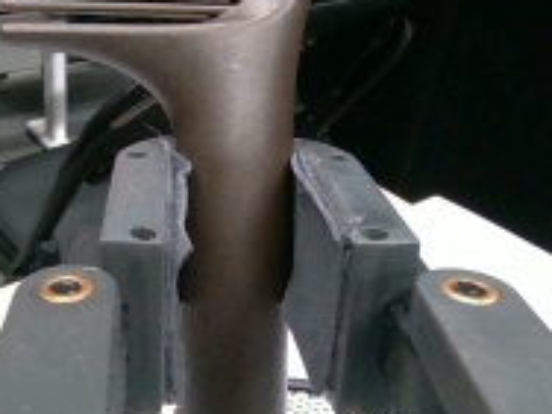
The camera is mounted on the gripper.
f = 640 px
the brown comb at [233, 136] depth: 97 mm
the spot at [350, 327] depth: 84 mm
the spot at [444, 63] depth: 1322 mm
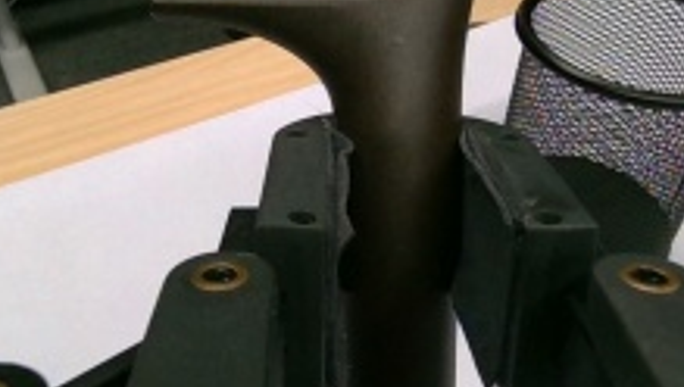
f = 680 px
the dark brown comb at [395, 113] depth: 96 mm
the spot at [204, 42] depth: 1695 mm
the spot at [4, 17] depth: 1504 mm
